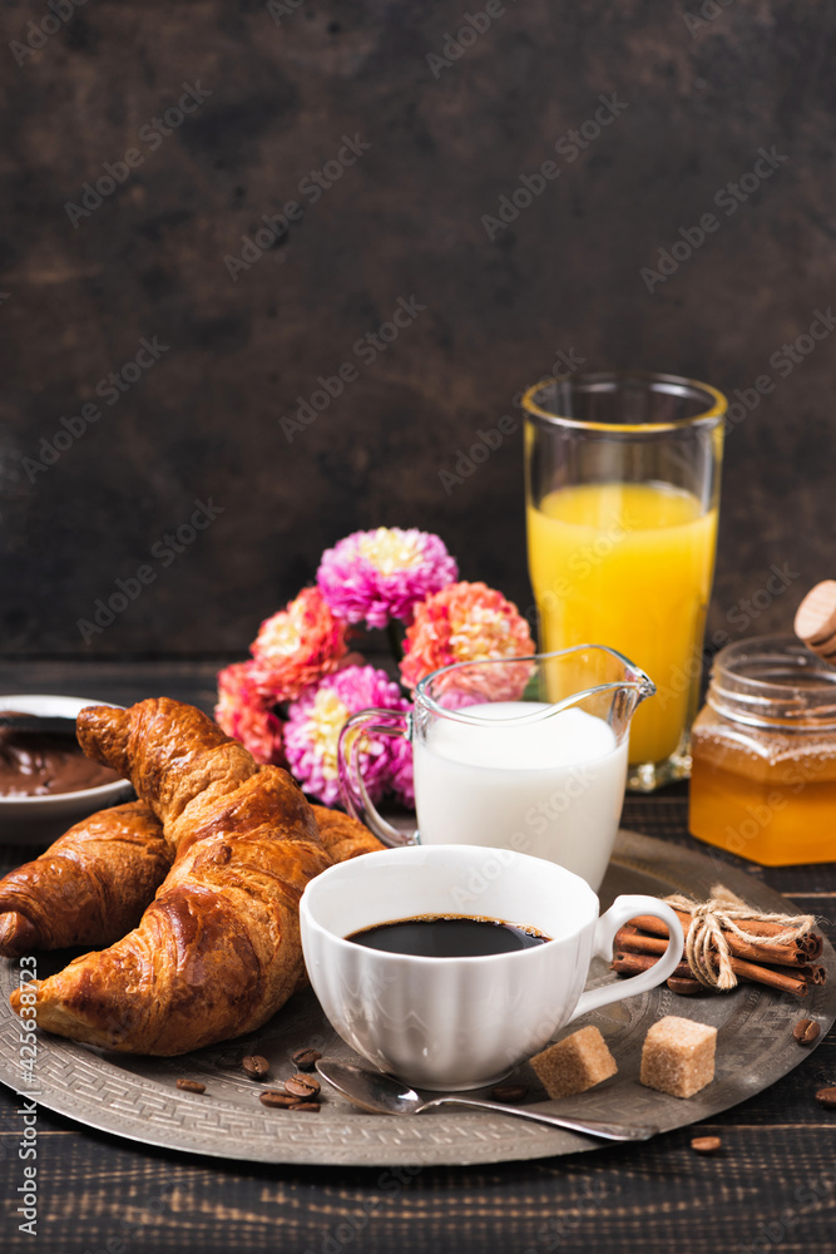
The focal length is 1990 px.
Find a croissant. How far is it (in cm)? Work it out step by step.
Location: (202, 895)
Edges: (167, 1053), (219, 730)
Size in pixels = sqrt((219 - 167)**2 + (1053 - 730)**2) = 327 px
Physical size ~ 10.1 cm
Distance = focal length * physical size / size in pixels = 1990 * 10.1 / 327 = 61.5 cm
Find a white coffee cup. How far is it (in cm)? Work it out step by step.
Location: (465, 992)
Edges: (307, 966), (679, 951)
Size in pixels = sqrt((679 - 307)**2 + (966 - 951)**2) = 372 px
Physical size ~ 10.7 cm
Distance = focal length * physical size / size in pixels = 1990 * 10.7 / 372 = 57.2 cm
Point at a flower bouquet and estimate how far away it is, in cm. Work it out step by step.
Location: (340, 677)
Edges: (247, 748), (458, 577)
Size in pixels = sqrt((458 - 247)**2 + (748 - 577)**2) = 272 px
Physical size ~ 10.8 cm
Distance = focal length * physical size / size in pixels = 1990 * 10.8 / 272 = 79.0 cm
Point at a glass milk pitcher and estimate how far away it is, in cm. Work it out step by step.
Location: (514, 755)
Edges: (341, 780), (627, 737)
Size in pixels = sqrt((627 - 341)**2 + (780 - 737)**2) = 289 px
Physical size ~ 10.1 cm
Distance = focal length * physical size / size in pixels = 1990 * 10.1 / 289 = 69.5 cm
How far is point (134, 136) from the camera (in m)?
0.93
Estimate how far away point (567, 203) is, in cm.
93.9
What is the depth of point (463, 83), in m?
0.92
